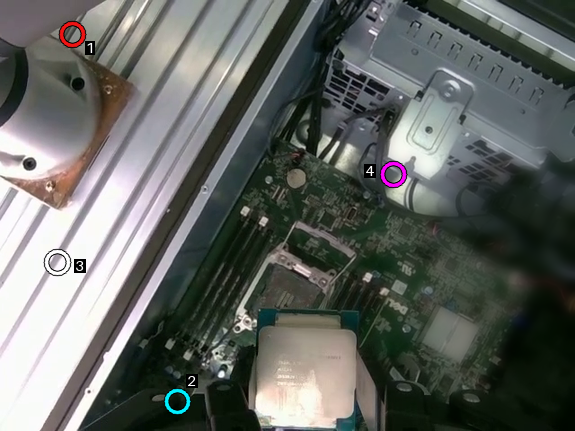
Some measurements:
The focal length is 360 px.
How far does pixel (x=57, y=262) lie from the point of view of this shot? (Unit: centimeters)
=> 38.3 cm
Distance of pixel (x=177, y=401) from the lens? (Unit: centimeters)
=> 10.2 cm
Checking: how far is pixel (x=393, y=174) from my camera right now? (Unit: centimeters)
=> 38.2 cm
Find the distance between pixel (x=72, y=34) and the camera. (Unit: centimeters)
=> 39.1 cm
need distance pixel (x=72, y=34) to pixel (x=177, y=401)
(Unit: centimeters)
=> 43.8 cm
